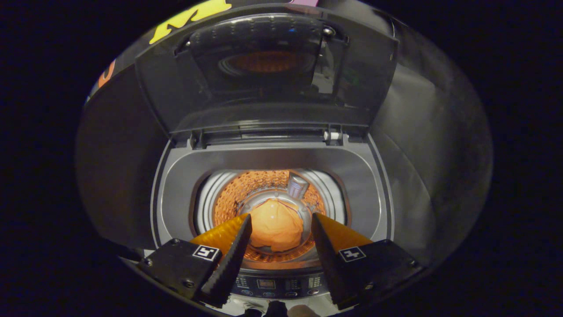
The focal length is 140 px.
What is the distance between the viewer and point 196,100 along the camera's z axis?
18.7 cm

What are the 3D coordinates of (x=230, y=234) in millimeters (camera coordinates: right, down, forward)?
(-46, 72, 96)

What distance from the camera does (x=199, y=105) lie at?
198 mm

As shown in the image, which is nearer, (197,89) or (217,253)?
(217,253)

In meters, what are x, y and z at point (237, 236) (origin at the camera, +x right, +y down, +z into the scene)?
(-0.040, 0.072, 0.096)

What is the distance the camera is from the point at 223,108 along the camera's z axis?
8.16 inches

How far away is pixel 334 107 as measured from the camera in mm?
209

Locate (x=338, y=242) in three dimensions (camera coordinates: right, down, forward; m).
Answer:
(0.040, 0.071, 0.083)

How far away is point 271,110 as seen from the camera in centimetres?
21.6

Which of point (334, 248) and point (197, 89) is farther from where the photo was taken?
point (197, 89)

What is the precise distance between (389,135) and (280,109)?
1.573 ft

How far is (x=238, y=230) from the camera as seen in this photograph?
0.109 m

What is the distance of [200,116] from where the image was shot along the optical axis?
0.698ft

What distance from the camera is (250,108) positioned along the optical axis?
213 mm

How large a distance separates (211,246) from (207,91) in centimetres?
23.7

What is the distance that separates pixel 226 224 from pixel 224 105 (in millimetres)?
202

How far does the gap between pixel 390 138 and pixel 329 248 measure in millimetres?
556

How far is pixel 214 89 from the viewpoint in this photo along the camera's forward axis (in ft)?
0.581

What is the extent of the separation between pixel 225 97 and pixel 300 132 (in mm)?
140

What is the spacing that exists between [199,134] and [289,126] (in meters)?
0.161
